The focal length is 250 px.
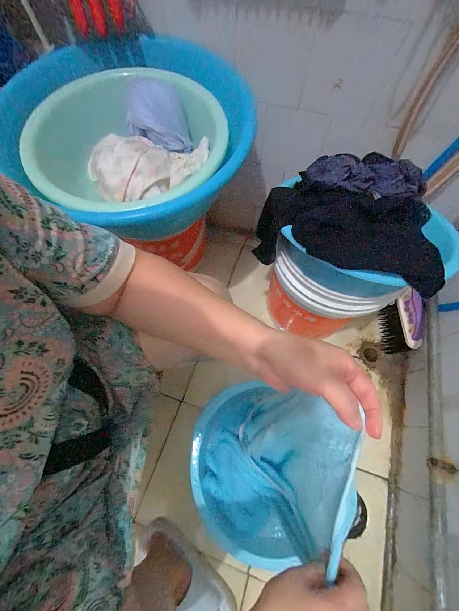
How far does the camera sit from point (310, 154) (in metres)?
0.679

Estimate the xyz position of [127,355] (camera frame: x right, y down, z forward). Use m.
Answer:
(-0.148, 0.073, 0.362)

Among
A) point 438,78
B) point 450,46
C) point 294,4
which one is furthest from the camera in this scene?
point 438,78

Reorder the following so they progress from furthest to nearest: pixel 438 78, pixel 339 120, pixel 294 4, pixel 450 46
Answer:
pixel 339 120 > pixel 438 78 > pixel 450 46 > pixel 294 4

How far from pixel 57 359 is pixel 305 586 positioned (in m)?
0.344

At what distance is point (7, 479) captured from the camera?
22.4cm

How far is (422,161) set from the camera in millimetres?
558

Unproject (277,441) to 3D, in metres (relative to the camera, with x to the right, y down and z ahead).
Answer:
(0.100, 0.284, 0.519)

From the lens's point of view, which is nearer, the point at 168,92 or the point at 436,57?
the point at 436,57

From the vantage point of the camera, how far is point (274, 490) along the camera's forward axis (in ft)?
1.648

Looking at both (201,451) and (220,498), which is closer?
(220,498)

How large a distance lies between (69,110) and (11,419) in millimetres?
666

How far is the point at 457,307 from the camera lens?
612mm

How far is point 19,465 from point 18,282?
0.176m

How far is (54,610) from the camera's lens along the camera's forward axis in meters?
0.255

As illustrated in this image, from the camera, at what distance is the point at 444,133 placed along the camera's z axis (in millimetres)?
508

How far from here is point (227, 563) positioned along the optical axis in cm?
59.6

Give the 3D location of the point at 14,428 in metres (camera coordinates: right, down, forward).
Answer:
(-0.203, 0.116, 0.234)

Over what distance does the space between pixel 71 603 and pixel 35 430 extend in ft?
0.641

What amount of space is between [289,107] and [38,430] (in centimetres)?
70.6

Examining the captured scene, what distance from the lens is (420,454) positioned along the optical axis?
0.627 m

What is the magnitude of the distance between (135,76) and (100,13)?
0.387 feet

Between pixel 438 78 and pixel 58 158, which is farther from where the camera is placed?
pixel 58 158
